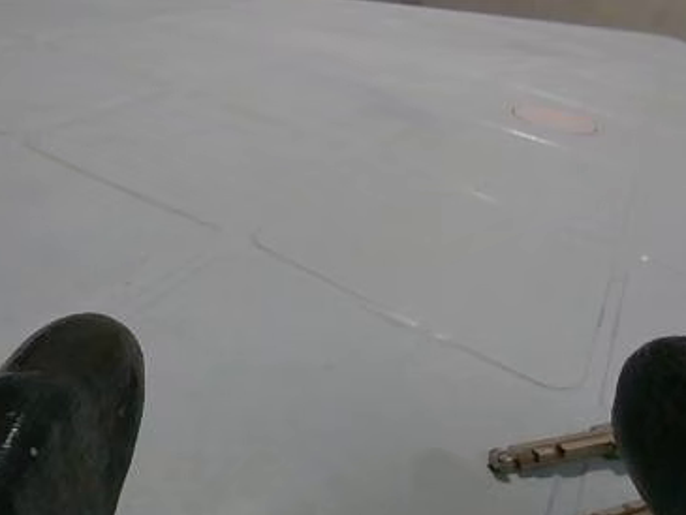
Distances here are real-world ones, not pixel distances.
Prompt: I want to know how far pixel x=83, y=468 is from pixel x=641, y=433.
Response: 2.6 in.

Prompt: Is the separation between pixel x=553, y=499 and the camera under 9.4 in?
Response: Yes.

Prompt: From where this photo was taken, how far away is pixel x=106, y=333?
Response: 3.7 in.

Prompt: How far do you reckon pixel x=553, y=499 is from pixel x=19, y=288?
Response: 5.4 in.

Prompt: the depth at pixel x=19, y=288?
Response: 7.5 in.

Prompt: depth of pixel x=83, y=468
Response: 3.0 in.

Prompt: From where the camera stands, is pixel x=641, y=433 or pixel x=671, y=239 closer?
Response: Pixel x=641, y=433.

